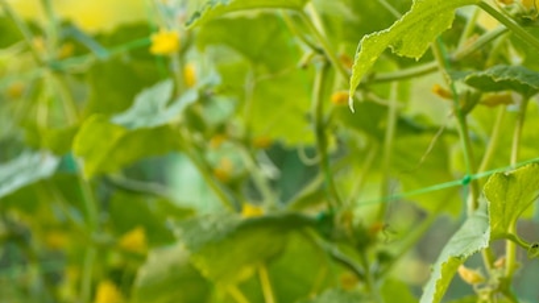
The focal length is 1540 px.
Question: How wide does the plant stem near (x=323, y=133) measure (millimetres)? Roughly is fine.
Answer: The plant stem near (x=323, y=133): about 8 mm.

